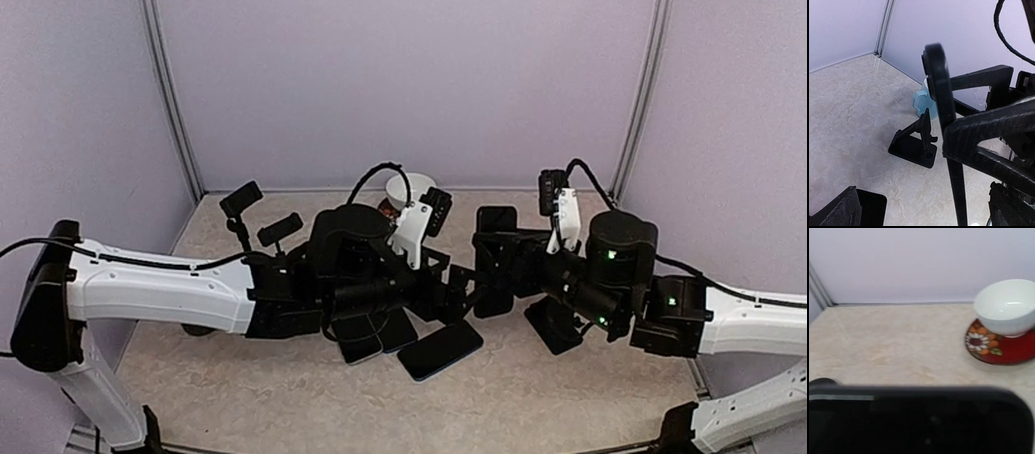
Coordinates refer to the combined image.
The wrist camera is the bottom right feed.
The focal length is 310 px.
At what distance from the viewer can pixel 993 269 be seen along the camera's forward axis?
2.068ft

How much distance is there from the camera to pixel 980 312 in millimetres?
521

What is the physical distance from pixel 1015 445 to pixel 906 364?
510 mm

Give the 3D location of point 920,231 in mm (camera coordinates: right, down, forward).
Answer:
(-2, -231, 644)

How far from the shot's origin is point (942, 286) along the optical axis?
28.38 inches

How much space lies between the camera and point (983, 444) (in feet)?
0.269

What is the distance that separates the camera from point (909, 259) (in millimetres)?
707

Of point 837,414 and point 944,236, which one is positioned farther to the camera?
point 944,236

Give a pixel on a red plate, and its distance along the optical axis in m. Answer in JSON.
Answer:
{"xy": [1012, 340], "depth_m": 0.532}

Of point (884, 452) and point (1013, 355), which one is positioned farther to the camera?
point (1013, 355)

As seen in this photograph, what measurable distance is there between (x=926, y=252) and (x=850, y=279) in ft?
0.886

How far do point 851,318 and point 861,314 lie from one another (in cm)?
3.1

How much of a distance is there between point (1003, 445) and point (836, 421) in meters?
0.045

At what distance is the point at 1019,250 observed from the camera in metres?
0.576

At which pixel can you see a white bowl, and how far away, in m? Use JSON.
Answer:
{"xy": [1009, 306], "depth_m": 0.554}

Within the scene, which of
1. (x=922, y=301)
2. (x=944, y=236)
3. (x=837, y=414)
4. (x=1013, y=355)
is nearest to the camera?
(x=837, y=414)

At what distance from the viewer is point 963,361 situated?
1.790ft

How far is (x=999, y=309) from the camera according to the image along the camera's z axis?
55.6cm

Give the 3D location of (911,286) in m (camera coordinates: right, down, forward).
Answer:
(-0.024, -0.133, 0.762)
